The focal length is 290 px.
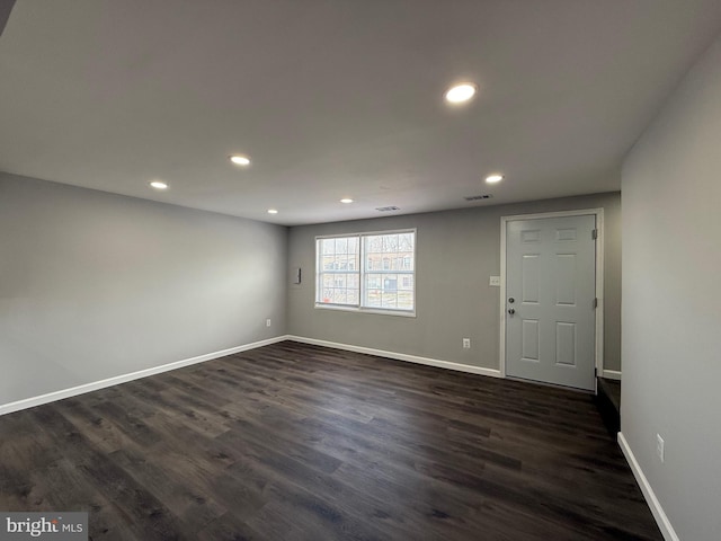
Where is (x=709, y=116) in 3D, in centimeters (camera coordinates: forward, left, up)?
(123, -147, 65)

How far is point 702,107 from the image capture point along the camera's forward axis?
127cm

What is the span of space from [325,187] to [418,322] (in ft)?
8.42

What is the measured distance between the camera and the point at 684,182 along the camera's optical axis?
1.42 metres

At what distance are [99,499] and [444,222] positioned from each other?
442 cm

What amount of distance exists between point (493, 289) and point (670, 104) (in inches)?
107

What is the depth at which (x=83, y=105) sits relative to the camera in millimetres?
1646

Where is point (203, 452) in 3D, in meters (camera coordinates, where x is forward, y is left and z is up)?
(2.30, 1.24, -1.44)

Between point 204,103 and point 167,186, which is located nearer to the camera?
point 204,103

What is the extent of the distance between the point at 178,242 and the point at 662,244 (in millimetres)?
5119

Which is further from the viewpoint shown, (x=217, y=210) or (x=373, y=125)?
(x=217, y=210)

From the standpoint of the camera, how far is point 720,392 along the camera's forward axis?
3.75 feet

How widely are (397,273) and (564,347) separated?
2.48 metres

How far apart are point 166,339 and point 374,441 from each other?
3.40m

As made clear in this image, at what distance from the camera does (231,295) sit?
5.03 m

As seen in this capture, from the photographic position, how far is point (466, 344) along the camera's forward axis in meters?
4.16

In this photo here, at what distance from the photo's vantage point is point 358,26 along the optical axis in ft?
3.55

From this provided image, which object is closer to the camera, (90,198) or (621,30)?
(621,30)

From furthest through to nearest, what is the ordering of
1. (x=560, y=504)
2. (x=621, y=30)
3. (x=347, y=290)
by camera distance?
(x=347, y=290) → (x=560, y=504) → (x=621, y=30)

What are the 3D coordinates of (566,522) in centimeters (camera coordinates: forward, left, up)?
(165, -117, -143)

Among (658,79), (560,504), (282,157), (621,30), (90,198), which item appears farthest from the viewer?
(90,198)

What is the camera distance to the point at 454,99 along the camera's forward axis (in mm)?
1560

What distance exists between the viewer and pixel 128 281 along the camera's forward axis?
3.79 m
